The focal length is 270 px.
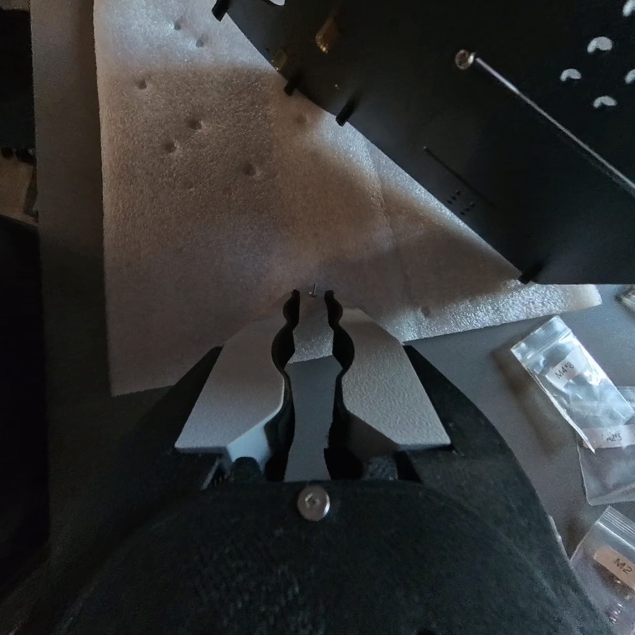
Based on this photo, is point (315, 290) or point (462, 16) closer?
point (462, 16)

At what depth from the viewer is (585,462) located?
143 mm

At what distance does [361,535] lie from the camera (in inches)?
1.81

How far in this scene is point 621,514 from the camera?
13.7 centimetres

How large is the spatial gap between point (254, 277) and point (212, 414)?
0.330ft

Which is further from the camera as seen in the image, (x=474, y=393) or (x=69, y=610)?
(x=474, y=393)

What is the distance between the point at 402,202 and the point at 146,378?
18.4cm

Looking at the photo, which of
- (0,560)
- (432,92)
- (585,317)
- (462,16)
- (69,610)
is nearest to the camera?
(69,610)

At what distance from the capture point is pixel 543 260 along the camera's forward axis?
0.436ft

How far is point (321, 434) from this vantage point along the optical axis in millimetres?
144

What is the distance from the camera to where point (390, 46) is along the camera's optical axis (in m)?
0.095

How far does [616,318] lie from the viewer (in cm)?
15.9

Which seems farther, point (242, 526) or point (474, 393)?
point (474, 393)

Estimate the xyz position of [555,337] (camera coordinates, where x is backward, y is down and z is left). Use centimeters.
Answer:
(-15.4, 1.2, -13.7)

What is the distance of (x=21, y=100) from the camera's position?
830mm

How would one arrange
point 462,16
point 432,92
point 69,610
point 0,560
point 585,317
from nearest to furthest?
point 69,610 → point 462,16 → point 432,92 → point 0,560 → point 585,317

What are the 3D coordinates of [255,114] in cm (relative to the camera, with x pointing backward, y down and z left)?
(-17.9, -13.6, 4.2)

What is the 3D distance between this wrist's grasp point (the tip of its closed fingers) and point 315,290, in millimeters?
5

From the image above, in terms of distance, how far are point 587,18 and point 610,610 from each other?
0.233 metres

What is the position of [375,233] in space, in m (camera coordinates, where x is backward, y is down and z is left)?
(-0.165, -0.052, -0.036)

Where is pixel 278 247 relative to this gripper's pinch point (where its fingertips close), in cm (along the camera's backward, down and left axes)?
(-0.9, -3.0, 2.2)

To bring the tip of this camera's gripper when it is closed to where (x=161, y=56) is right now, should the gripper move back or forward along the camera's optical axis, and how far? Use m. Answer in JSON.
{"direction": "forward", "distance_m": 0.034}

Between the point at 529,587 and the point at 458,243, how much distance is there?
16.1 centimetres

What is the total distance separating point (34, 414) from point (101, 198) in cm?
12.9

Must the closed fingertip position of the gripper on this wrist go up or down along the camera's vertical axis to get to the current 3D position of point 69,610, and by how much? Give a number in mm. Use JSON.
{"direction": "down", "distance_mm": 56}

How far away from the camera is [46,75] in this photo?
0.187 meters

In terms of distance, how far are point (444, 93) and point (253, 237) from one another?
0.370ft
